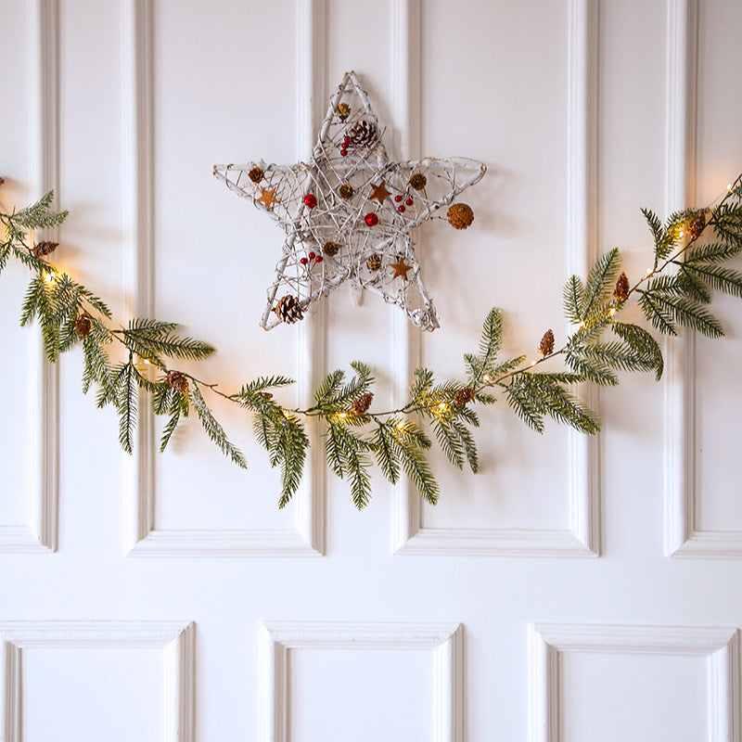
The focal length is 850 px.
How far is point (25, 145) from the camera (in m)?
1.284
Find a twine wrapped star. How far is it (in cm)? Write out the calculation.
Location: (350, 211)
Edge pixels: (270, 328), (381, 132)
Span in pixels = √((381 − 270)² + (328 − 132)²) = 225 px
Actual span ≈ 33.0 cm
Depth = focal length × actual span ÷ span in pixels = 850 × 33.0 ÷ 225 = 124.7 cm
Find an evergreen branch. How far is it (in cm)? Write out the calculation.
Location: (215, 428)
Edge pixels: (190, 390), (243, 468)
Span in pixels = √((243 − 190)² + (468 − 390)²) = 94 px
Actual span ≈ 13.8 cm
Depth = focal length × actual span ÷ span in pixels = 850 × 13.8 ÷ 94 = 124.8 cm
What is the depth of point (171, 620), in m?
1.288
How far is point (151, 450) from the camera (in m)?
1.288
